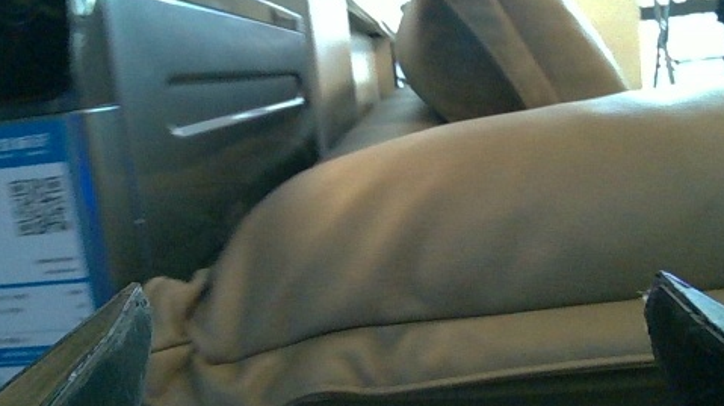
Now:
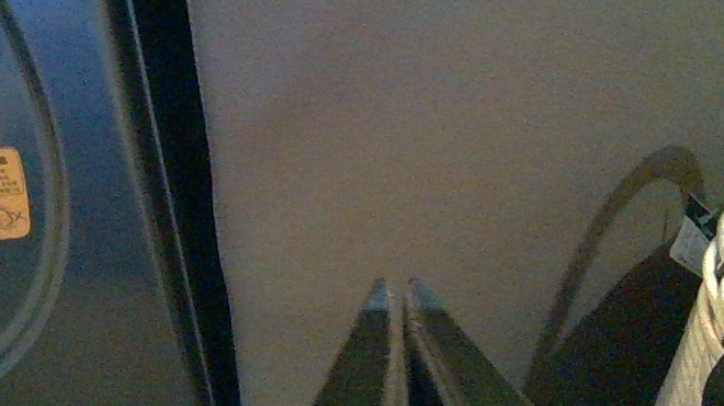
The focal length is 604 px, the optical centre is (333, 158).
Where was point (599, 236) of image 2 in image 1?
out of view
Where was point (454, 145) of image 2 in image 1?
out of view
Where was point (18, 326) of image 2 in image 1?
out of view
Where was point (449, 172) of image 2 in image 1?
out of view
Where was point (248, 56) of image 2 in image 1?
out of view
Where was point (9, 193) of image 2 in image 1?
out of view
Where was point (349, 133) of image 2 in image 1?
out of view
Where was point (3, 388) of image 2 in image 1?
out of view
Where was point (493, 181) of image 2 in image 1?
out of view
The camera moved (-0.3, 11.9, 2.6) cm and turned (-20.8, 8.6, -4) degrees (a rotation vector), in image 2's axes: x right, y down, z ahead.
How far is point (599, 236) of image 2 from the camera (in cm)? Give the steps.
Match in image 1: out of view, so can't triangulate
Estimated depth: about 34.1 cm
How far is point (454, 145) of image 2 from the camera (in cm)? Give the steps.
Match in image 1: out of view, so can't triangulate
Estimated depth: about 32.0 cm
